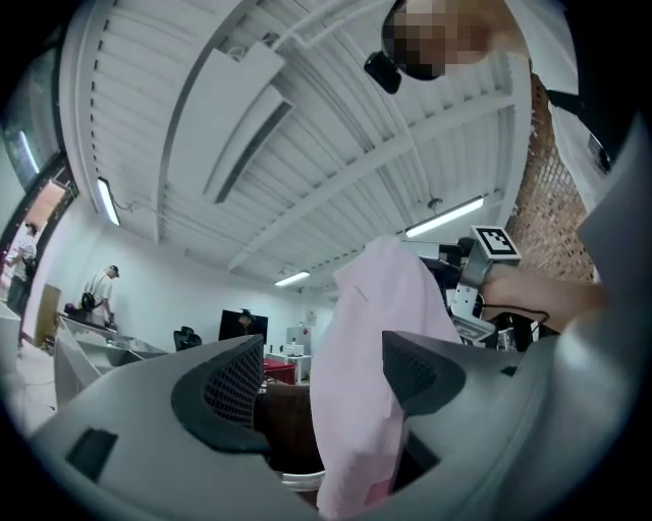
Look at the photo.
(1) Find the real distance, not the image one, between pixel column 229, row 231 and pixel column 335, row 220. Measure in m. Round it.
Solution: 2.0 metres
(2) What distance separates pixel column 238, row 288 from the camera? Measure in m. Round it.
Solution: 3.8 metres
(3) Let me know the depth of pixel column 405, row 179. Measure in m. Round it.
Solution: 1.7 metres
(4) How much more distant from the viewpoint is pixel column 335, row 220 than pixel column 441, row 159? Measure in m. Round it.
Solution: 1.1 metres
